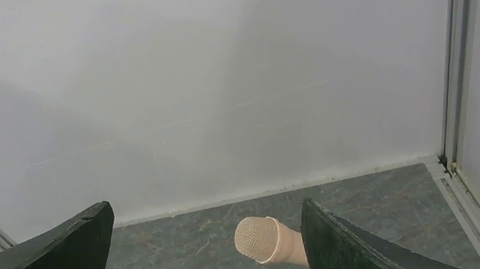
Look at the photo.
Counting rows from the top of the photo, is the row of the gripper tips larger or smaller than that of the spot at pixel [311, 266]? smaller
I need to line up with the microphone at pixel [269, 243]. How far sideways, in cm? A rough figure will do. right by 6 centimeters
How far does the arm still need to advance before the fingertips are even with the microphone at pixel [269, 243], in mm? approx. 92 millimeters
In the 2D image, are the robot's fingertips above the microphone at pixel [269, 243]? yes
